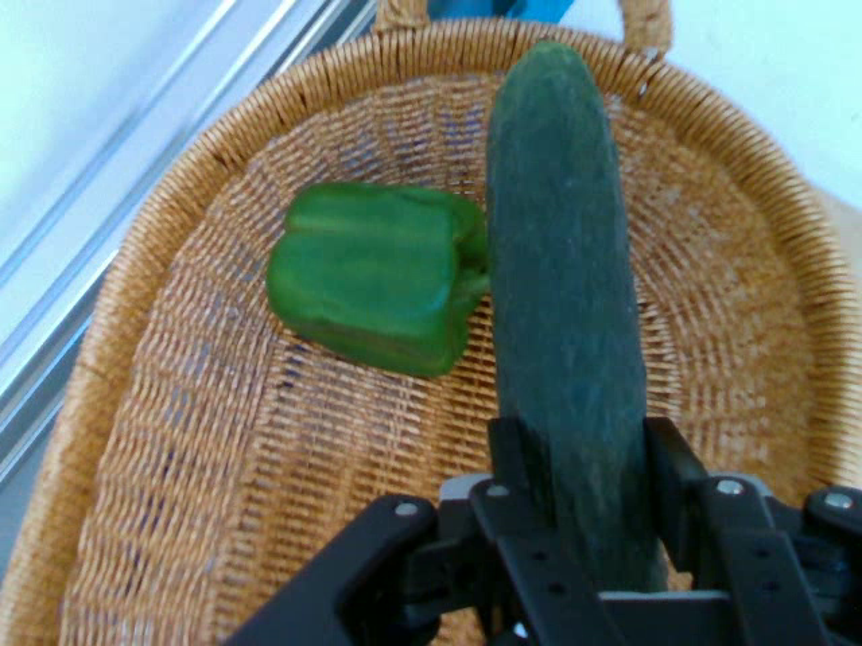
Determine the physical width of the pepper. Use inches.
Approximately 3.3 inches
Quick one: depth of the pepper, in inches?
Approximately 11.7 inches
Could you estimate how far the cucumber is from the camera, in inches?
Approximately 6.9 inches
